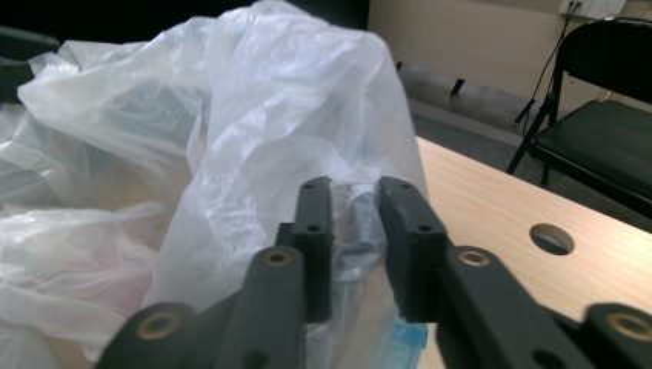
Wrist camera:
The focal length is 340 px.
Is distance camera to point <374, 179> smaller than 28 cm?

yes

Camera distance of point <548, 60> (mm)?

roughly 1287 mm

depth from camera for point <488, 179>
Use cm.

roughly 50.6 cm

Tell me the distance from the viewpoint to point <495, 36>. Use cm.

roughly 138.0 cm

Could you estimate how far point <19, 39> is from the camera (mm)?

roughly 191 mm

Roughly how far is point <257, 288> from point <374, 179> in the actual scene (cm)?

roughly 6.8 cm

